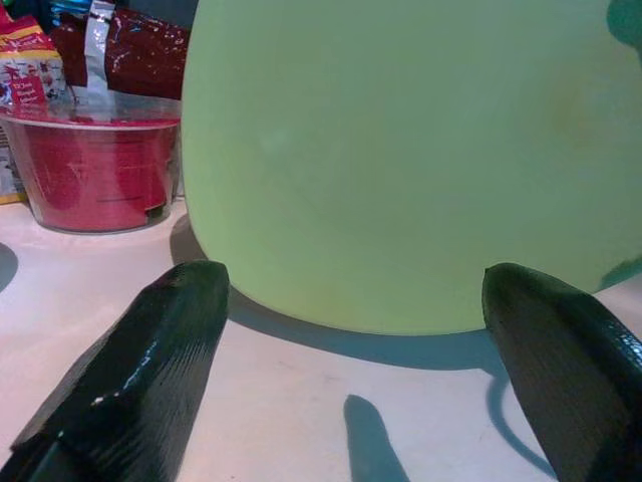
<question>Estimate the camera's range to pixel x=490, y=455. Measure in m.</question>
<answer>~0.156 m</answer>
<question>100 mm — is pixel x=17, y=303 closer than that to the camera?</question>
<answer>no</answer>
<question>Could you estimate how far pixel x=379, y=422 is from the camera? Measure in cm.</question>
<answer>~16.5 cm</answer>
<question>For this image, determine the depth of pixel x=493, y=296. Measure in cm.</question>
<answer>~9.8 cm</answer>
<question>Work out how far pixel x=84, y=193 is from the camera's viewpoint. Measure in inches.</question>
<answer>~12.0 in</answer>
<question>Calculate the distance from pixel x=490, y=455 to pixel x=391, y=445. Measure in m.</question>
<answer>~0.038 m</answer>
